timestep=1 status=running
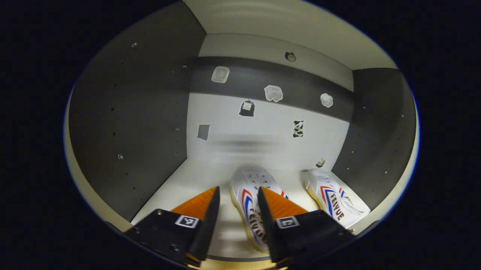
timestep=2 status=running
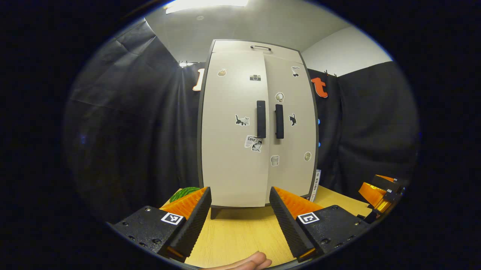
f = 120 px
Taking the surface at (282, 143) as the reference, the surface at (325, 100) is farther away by 8.9 inches.
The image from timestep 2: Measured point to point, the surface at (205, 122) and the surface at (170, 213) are 11.4 inches apart.
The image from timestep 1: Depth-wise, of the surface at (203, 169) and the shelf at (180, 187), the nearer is the shelf at (180, 187).
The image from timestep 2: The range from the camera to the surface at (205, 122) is 12.8 inches.
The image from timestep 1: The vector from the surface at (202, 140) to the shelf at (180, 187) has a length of 5.5 inches.
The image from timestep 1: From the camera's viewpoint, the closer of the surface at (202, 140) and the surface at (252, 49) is the surface at (252, 49).
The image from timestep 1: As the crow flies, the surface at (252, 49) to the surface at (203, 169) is 13.2 inches.
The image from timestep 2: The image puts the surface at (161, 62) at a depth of 15.7 inches.
